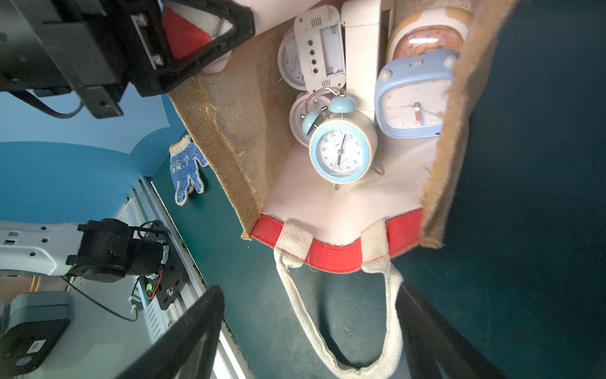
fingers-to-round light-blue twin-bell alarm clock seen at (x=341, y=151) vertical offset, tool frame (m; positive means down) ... -0.016
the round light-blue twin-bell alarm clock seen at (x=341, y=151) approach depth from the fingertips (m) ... 0.161
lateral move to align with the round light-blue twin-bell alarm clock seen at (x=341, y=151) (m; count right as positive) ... 0.036
